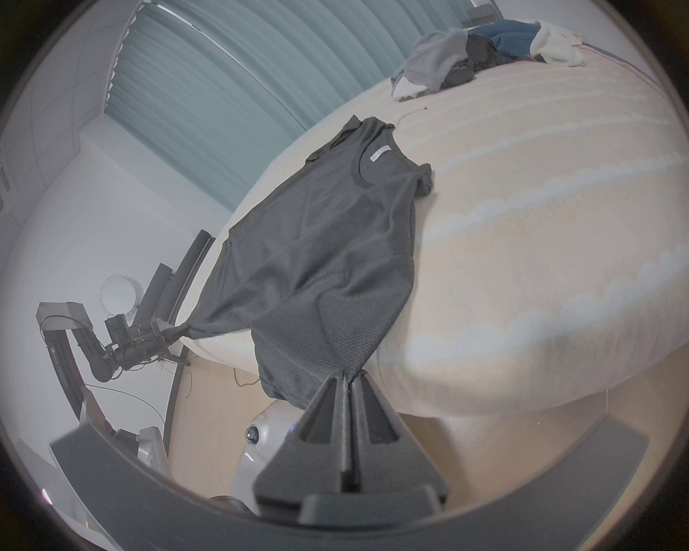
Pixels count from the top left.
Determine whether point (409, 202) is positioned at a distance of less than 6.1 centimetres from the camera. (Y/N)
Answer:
N
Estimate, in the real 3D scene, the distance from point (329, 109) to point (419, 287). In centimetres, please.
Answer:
176.7 centimetres
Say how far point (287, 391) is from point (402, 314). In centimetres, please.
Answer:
11.5 centimetres
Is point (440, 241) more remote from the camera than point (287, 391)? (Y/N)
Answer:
N
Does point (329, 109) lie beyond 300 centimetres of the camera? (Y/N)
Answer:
N
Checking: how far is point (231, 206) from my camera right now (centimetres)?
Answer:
226.5 centimetres
